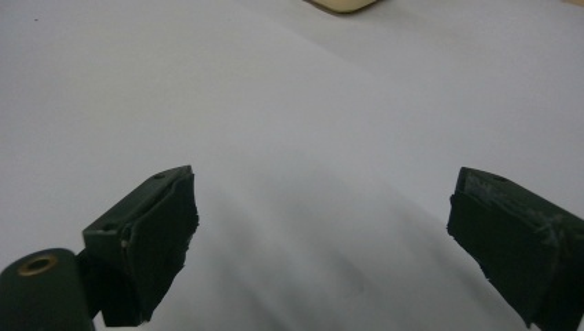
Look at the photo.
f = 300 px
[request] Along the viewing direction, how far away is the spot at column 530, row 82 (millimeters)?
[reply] 208 mm
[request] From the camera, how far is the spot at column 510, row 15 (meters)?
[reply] 0.270 m
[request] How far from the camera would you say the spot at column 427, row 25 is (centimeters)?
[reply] 25.5 cm
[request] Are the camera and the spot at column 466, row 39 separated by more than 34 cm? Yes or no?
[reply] no
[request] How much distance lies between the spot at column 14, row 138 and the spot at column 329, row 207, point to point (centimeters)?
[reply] 18.3 cm
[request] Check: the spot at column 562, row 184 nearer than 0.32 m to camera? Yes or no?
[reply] yes
